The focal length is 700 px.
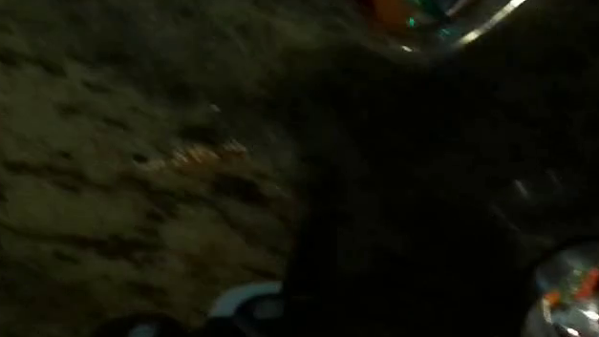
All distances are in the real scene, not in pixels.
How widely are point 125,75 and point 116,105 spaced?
0.065 feet

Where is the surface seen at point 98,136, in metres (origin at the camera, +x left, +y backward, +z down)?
(0.119, -0.440, -0.019)

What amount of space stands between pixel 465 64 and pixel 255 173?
5.95 inches

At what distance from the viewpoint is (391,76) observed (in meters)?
0.431

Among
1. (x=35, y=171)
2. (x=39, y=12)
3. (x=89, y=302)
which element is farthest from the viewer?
(x=89, y=302)

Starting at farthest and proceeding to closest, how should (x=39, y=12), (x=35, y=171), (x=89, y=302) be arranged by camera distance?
1. (x=89, y=302)
2. (x=35, y=171)
3. (x=39, y=12)

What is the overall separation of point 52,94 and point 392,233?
0.766ft

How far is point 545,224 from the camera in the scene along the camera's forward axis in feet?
1.620

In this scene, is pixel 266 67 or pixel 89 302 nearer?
pixel 266 67

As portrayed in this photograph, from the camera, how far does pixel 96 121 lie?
435 millimetres

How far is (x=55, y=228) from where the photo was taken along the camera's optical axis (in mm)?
470

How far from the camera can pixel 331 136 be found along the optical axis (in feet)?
1.472

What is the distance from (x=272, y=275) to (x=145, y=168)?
116mm

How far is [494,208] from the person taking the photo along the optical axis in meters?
0.484

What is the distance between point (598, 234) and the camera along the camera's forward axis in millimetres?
501

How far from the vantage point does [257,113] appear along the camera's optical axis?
43.8cm

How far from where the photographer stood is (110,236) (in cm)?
47.5

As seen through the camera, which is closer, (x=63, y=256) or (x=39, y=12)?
(x=39, y=12)

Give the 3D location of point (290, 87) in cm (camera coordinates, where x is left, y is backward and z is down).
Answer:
(0.4, -43.1, -5.0)

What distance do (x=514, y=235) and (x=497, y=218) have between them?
2.2cm

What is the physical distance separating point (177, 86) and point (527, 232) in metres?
0.265

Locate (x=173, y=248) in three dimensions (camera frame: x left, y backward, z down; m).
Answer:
(0.083, -0.483, 0.054)
